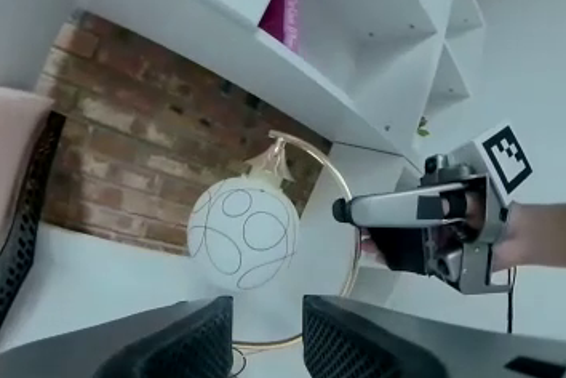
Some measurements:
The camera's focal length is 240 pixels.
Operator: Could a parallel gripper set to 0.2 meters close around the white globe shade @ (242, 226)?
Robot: Yep
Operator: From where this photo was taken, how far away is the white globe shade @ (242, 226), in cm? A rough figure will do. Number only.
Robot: 23
